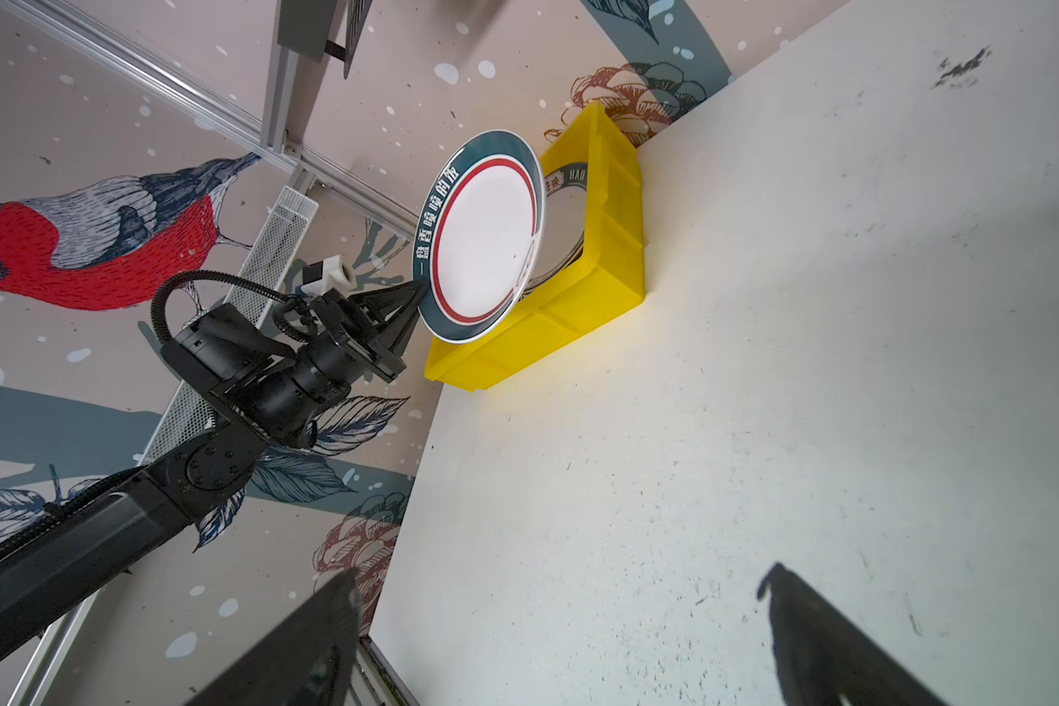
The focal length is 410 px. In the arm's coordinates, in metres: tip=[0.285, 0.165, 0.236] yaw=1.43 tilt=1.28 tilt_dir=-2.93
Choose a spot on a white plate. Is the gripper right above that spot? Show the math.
White plate: pixel (483, 242)
Going straight down, the gripper lands at: (883, 644)
Offset right in the picture ≈ -0.172 m
Offset up in the picture ≈ 0.322 m
Picture right, in the arm's axes = (cos(yaw), sin(yaw)) = (cos(1.43), sin(1.43)) = (0.140, 0.990)
Picture up, in the arm's axes = (-sin(yaw), cos(yaw)) = (-0.990, 0.140)
Move = offset right × picture right + offset up × picture up = -0.172 × (0.140, 0.990) + 0.322 × (-0.990, 0.140) = (-0.343, -0.125) m
New position = tip + move = (0.285, 0.165) + (-0.343, -0.125) = (-0.058, 0.040) m
Distance to move = √((-0.343)² + (-0.125)²) = 0.365 m
Lined up (within 0.02 m)? 0.365 ≥ 0.02, so no
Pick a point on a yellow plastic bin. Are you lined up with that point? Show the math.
Yellow plastic bin: pixel (609, 251)
Going straight down, the gripper lands at: (883, 644)
Offset right in the picture ≈ -0.087 m
Offset up in the picture ≈ 0.306 m
Picture right, in the arm's axes = (cos(yaw), sin(yaw)) = (cos(1.43), sin(1.43)) = (0.140, 0.990)
Picture up, in the arm's axes = (-sin(yaw), cos(yaw)) = (-0.990, 0.140)
Move = offset right × picture right + offset up × picture up = -0.087 × (0.140, 0.990) + 0.306 × (-0.990, 0.140) = (-0.315, -0.043) m
New position = tip + move = (0.285, 0.165) + (-0.315, -0.043) = (-0.030, 0.122) m
Distance to move = √((-0.315)² + (-0.043)²) = 0.318 m
Lined up (within 0.02 m)? 0.318 ≥ 0.02, so no
